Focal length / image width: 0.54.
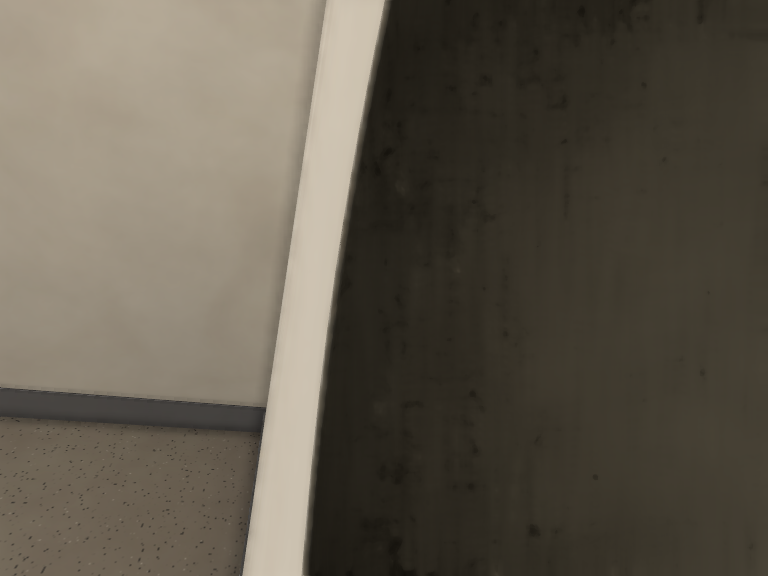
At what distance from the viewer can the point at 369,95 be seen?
0.782 meters

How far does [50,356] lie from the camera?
116.1 cm

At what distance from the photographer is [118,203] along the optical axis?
1.022 metres

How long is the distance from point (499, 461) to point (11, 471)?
1378 millimetres

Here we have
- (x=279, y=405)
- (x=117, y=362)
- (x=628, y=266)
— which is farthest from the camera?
(x=117, y=362)

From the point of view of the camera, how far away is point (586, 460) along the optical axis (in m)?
0.138

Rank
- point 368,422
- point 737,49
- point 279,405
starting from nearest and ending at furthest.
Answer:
1. point 279,405
2. point 737,49
3. point 368,422

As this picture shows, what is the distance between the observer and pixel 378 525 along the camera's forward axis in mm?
349

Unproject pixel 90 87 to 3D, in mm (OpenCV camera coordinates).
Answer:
(-628, -429, 915)

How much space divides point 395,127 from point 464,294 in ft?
1.079

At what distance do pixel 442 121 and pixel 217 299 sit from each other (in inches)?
38.52

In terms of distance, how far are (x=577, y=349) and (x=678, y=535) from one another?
6.0 cm

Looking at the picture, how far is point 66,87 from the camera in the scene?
0.909 metres

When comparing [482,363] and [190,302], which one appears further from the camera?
[190,302]

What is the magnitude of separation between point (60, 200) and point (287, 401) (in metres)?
1.229

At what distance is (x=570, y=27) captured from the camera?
0.182 meters

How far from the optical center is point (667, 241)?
0.120 metres

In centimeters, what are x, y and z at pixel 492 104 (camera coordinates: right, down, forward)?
(6.3, -10.7, 24.9)

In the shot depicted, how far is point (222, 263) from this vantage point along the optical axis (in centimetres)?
112.2

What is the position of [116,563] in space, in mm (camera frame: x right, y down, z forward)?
(-587, 604, 938)

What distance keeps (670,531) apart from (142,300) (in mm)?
1248

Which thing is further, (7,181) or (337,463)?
(7,181)

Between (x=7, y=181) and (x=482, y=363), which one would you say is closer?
(x=482, y=363)
